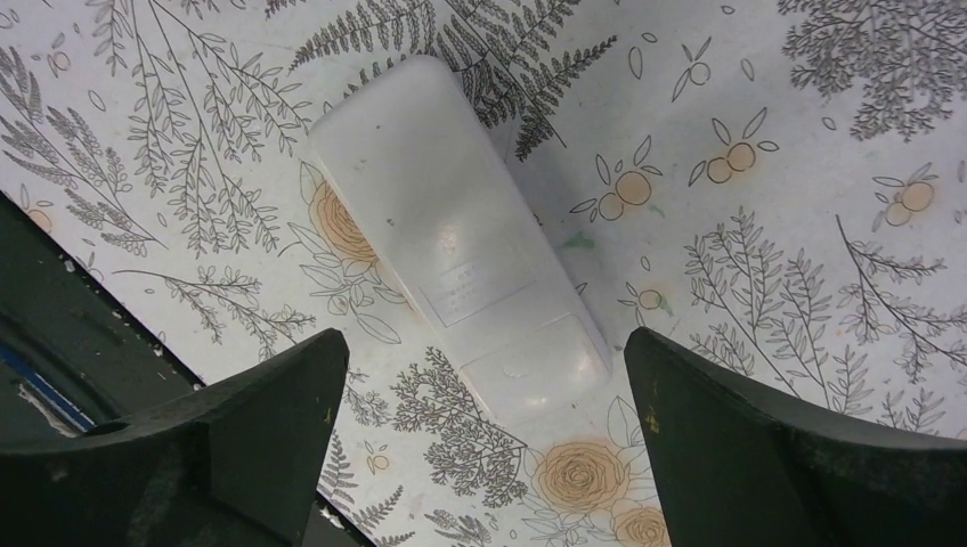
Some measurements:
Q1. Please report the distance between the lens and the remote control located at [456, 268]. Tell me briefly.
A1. Around 6.7 inches.

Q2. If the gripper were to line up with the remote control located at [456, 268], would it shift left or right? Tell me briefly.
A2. It's left for the remote control located at [456, 268].

